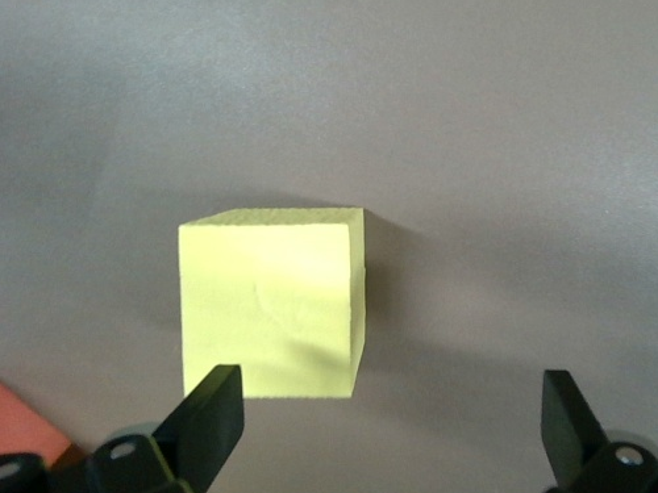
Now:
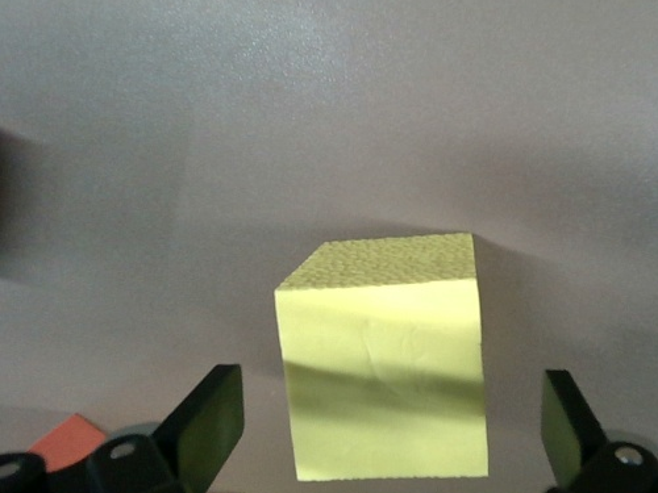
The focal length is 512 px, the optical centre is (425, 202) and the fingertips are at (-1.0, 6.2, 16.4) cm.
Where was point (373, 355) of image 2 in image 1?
[259, 287]
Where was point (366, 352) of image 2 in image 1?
[253, 285]
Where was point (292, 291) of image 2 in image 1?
[194, 226]
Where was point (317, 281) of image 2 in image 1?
[218, 223]
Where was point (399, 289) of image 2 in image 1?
[284, 230]
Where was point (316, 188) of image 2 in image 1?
[231, 160]
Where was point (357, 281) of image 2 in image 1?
[251, 223]
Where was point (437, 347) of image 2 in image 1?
[314, 286]
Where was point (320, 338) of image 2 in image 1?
[215, 269]
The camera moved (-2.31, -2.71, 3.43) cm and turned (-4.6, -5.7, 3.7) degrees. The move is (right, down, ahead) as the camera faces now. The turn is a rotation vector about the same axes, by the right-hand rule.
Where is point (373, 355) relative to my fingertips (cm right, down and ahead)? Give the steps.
Match in image 1: (259, 287)
Lens distortion: small
With the camera's turn undone = (259, 287) rotated by (4.6, 5.7, -3.7) degrees = (319, 252)
Shift in y = 252 - 355 = -103 px
Pixels from centre = 252 - 202 = 50 px
Depth = (focal length * move down - pixels from centre * move ahead) / shift = (512 * (-2.71) - 50 * 3.43) / (-103) = (-1387.52 - 171.5) / (-103) = -1559.02 / (-103) = 15.1 cm
Right of the camera = (x - centre x) * depth / focal length = (373 - 425) * 15.1 / 512 = -1.5 cm
Down from the camera = (y - centre y) * depth / focal length = (355 - 202) * 15.1 / 512 = 4.5 cm
From the fingertips = (right, down, depth) - fingertips = (-1.5, 4.5, 15.1) - (-1.0, 6.2, 16.4) = (-0.5, -1.7, -1.3) cm
Would closing now pinch that exact spot? no
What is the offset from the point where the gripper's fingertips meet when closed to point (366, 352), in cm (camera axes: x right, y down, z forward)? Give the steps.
Match in image 1: (253, 285)
Lens distortion: small
With the camera's turn undone = (253, 285) rotated by (4.6, 5.7, -3.7) degrees = (314, 250)
Shift in y = 250 - 352 = -102 px
Pixels from centre = 250 - 202 = 48 px
Depth = (focal length * move down - pixels from centre * move ahead) / shift = (512 * (-2.71) - 48 * 3.43) / (-102) = (-1387.52 - 164.64) / (-102) = -1552.16 / (-102) = 15.2 cm
Right of the camera = (x - centre x) * depth / focal length = (366 - 425) * 15.2 / 512 = -1.8 cm
Down from the camera = (y - centre y) * depth / focal length = (352 - 202) * 15.2 / 512 = 4.5 cm
From the fingertips = (right, down, depth) - fingertips = (-1.8, 4.5, 15.2) - (-1.0, 6.2, 16.4) = (-0.8, -1.7, -1.2) cm
Would closing now pinch that exact spot? no
